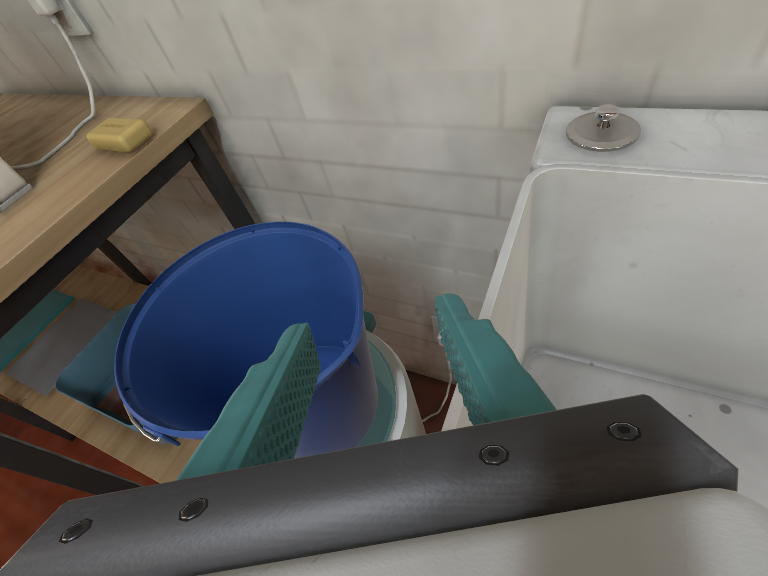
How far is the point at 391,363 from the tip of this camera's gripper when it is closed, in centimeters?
50.2

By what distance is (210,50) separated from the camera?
59.1cm

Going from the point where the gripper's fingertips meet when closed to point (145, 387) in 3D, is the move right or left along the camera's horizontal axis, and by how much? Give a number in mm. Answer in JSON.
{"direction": "left", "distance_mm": 258}

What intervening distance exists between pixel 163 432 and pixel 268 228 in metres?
0.27

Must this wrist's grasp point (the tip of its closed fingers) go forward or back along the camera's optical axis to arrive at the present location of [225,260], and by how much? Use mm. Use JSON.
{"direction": "forward", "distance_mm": 359}

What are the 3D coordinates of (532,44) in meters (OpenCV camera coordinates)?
(0.157, -0.257, 0.421)

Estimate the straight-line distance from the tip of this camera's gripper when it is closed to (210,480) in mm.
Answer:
116

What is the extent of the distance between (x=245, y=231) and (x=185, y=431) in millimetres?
270

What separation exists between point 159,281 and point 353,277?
251 millimetres

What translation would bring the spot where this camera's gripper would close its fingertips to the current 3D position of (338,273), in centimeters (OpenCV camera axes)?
(-5.6, -4.0, 33.9)

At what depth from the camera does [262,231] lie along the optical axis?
53.2 centimetres

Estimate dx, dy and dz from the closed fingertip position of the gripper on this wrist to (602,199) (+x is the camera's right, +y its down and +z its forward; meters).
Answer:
(0.220, -0.108, 0.210)

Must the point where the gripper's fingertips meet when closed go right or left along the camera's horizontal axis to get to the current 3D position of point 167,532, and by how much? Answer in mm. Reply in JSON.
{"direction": "left", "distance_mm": 31}

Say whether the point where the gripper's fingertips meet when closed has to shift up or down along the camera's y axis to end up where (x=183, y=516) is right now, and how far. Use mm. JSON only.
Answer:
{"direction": "down", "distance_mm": 16}

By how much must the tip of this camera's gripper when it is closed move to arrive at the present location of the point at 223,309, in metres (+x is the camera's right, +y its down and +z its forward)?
(-0.228, 0.010, 0.392)

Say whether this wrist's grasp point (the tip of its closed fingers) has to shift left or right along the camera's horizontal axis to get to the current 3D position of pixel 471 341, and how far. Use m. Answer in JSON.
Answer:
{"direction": "right", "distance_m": 0.031}

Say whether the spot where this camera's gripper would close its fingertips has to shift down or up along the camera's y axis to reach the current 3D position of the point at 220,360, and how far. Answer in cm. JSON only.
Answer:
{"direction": "down", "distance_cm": 8.6}

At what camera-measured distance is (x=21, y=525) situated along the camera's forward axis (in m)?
1.17

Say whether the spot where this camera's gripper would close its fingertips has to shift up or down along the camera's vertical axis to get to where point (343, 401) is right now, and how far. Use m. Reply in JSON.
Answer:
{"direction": "down", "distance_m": 0.108}

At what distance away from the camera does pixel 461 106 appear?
505 mm
